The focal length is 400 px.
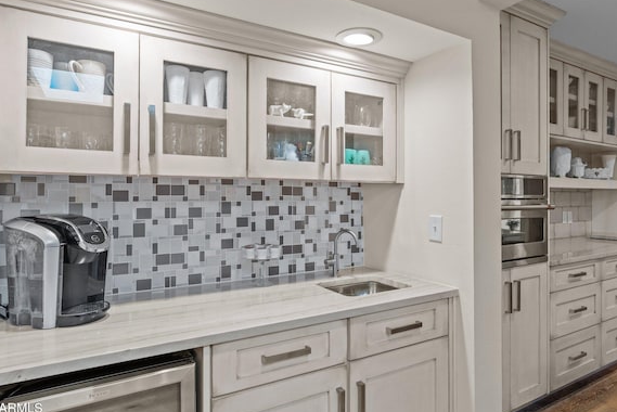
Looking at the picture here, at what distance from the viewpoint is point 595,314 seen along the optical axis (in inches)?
113

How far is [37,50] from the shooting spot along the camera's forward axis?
1320mm

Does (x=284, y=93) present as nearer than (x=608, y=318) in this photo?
Yes

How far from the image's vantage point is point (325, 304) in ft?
5.23

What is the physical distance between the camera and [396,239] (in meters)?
2.21

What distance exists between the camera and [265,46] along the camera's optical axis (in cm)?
171

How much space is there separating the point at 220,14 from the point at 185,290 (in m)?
1.18

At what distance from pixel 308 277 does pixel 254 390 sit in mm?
846

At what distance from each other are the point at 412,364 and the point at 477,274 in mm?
514

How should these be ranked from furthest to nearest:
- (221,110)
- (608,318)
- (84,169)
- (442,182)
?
1. (608,318)
2. (442,182)
3. (221,110)
4. (84,169)

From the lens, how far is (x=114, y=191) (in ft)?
5.58

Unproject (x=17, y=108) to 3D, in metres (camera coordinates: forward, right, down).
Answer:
(1.28, -0.93, -0.31)

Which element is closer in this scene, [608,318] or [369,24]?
[369,24]

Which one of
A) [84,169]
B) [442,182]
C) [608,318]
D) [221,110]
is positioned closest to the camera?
[84,169]

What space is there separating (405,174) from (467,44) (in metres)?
0.69

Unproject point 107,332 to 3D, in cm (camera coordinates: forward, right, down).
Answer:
(126, -62, 39)

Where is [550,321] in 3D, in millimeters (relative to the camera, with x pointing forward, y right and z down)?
(2567, 1549, 739)

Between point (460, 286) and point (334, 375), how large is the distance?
2.50 ft

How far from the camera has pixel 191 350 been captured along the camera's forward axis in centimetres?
128

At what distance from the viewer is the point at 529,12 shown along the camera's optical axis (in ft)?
7.83

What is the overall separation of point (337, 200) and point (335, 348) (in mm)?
980

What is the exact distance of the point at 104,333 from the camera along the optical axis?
1248mm
